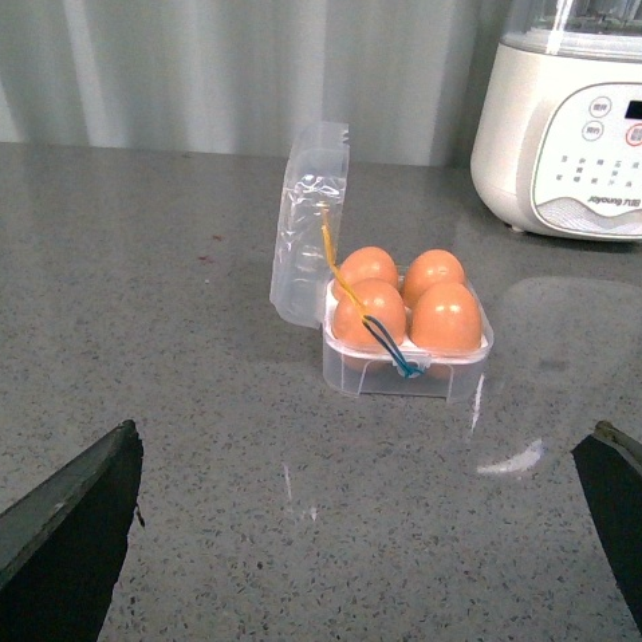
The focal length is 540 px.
Distance between end-effector fingertips and the egg near (x=448, y=316) (m)? Answer in JSON.
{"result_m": 0.213}

